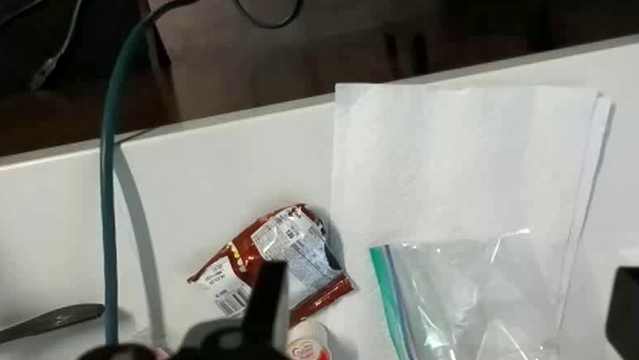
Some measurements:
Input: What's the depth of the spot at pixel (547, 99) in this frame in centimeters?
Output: It's about 40.6 cm away.
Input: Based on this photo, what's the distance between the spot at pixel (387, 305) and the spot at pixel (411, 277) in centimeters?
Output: It's about 2.7 cm.
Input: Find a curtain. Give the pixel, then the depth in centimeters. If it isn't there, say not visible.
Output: not visible
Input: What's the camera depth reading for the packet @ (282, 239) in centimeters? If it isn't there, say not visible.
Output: It's roughly 41.5 cm from the lens.
